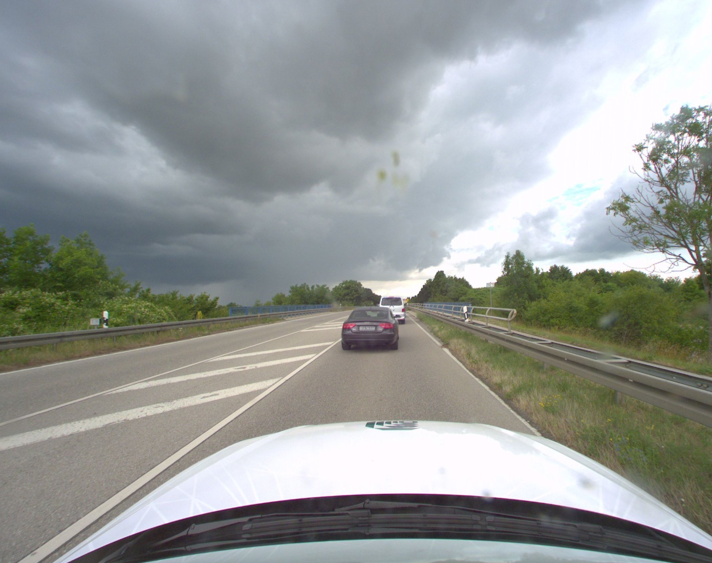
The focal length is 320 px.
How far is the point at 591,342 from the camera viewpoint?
29.5 feet

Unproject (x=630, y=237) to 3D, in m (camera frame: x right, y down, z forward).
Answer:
(7.05, -1.13, 7.57)

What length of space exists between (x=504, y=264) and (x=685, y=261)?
47.0 feet

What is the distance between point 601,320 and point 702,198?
5403mm

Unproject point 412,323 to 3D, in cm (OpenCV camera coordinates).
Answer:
(412, 297, 2217)

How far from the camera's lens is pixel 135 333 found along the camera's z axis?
13.0 m

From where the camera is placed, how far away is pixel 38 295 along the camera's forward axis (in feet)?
48.5

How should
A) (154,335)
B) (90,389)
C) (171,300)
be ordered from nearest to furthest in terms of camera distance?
(90,389) → (154,335) → (171,300)

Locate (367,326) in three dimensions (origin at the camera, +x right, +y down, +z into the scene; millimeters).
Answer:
(404, 1365, 9565)

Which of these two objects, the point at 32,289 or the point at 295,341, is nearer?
the point at 295,341

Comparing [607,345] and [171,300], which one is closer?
[607,345]

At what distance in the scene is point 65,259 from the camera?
16020 mm

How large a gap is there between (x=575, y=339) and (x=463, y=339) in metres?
3.75

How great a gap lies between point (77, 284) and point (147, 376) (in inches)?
512

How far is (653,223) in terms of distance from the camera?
23.9 ft

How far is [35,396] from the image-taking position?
5938 mm

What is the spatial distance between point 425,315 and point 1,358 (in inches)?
859

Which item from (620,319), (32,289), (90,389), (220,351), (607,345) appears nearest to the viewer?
(90,389)

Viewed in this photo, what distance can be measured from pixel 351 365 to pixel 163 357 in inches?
226

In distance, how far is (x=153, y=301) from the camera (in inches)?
811

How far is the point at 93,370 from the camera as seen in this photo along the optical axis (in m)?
8.03

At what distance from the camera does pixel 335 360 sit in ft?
27.7

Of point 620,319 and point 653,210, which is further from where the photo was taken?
point 620,319
